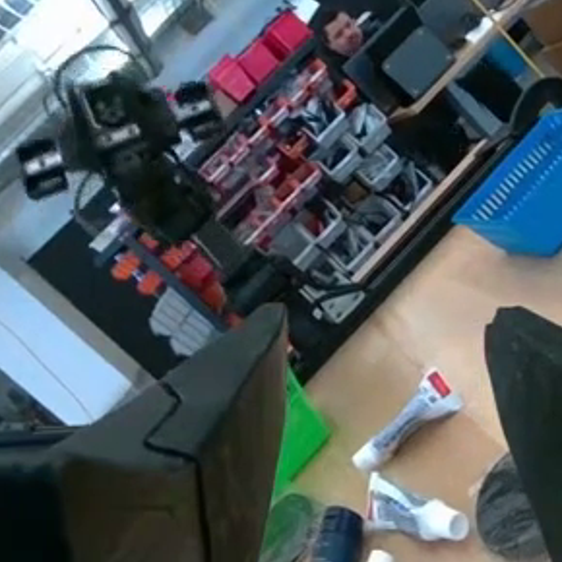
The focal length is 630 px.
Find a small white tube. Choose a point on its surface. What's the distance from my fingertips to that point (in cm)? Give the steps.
Where the fingertips would meet: at (387, 331), depth ≈ 10.9 cm
Small white tube: at (435, 402), depth ≈ 47.1 cm
Ahead = object depth - fingertip depth = 47.1 - 10.9 = 36.2 cm
Right of the fingertips ≈ 7.1 cm
Down from the fingertips ≈ 11.5 cm
Distance = √(ahead² + right² + down²) = √(36.2² + 7.1² + 11.5²) = 38.6 cm
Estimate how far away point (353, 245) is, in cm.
245.7
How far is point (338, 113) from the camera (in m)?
2.361
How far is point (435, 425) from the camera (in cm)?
47.6
